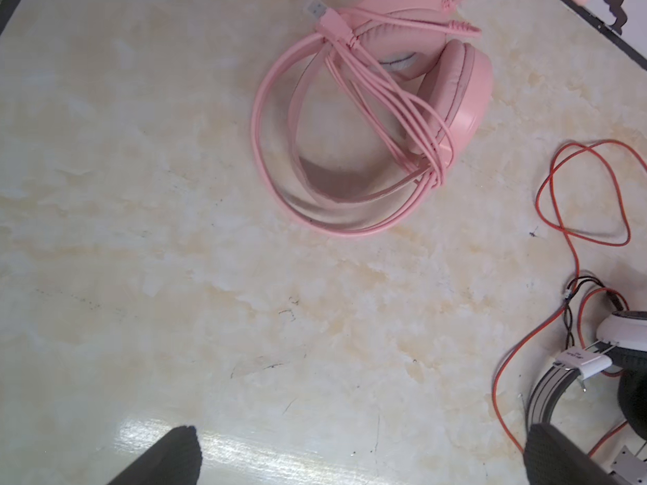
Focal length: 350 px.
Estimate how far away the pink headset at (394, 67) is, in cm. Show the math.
Physical size ≈ 16.9 cm
Opposite edges: (310, 1), (475, 131)
Size in pixels = sqrt((475 - 310)^2 + (131 - 1)^2) = 210 px
Depth = focal length * physical size / size in pixels = 350 * 16.9 / 210 = 28.2 cm
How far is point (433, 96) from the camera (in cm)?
29.5
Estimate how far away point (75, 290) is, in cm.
28.1
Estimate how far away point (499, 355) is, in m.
0.40
